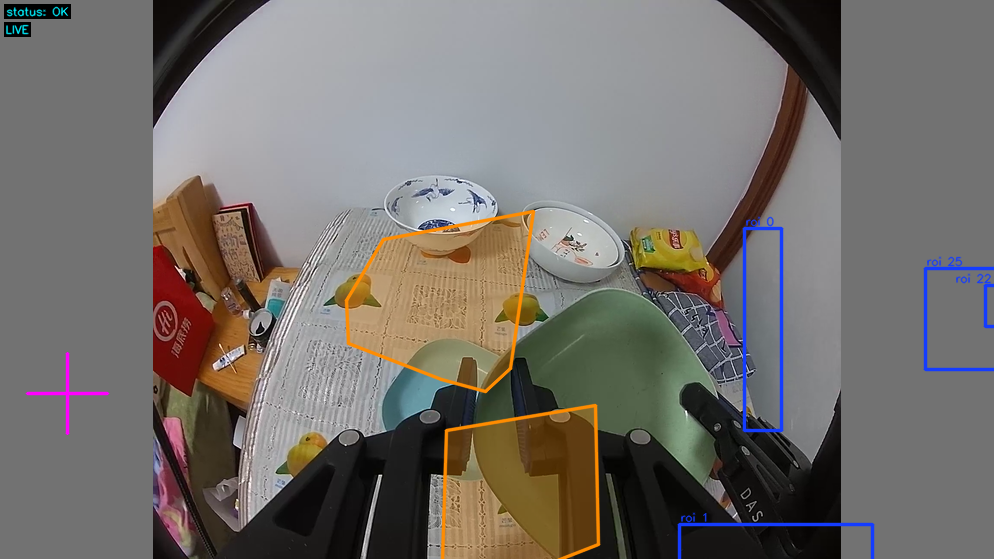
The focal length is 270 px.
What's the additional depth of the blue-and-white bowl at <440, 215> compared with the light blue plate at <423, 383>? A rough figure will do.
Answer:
19cm
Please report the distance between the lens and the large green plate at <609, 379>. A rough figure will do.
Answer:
15cm
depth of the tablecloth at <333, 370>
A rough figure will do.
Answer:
27cm
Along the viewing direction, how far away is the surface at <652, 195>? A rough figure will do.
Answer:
49cm
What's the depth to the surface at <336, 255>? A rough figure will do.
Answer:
39cm
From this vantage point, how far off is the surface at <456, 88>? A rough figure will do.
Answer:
34cm
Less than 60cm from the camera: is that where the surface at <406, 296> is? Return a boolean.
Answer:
true
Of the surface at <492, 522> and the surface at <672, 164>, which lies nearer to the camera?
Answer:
the surface at <492, 522>
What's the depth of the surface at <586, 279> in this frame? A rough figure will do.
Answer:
41cm
